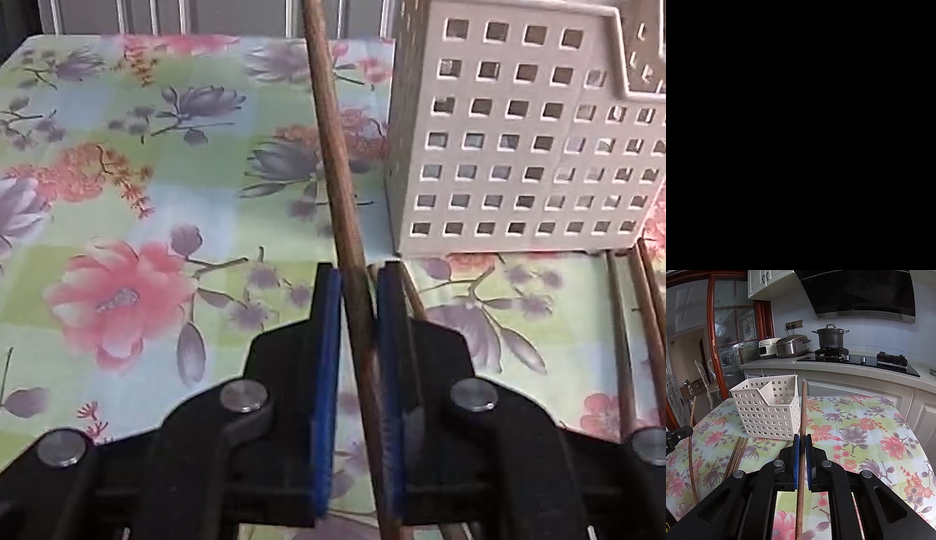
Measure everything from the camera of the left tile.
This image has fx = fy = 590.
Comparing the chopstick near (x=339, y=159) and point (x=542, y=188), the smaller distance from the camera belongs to the chopstick near (x=339, y=159).
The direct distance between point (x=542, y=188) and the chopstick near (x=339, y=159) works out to 15.8 cm.
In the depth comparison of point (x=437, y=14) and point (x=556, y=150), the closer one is point (x=437, y=14).
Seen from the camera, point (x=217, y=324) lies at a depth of 27.7 cm.
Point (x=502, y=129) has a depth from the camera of 25.1 cm.
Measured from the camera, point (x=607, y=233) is 30.3 cm away.
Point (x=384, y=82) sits 44.9 cm from the camera.
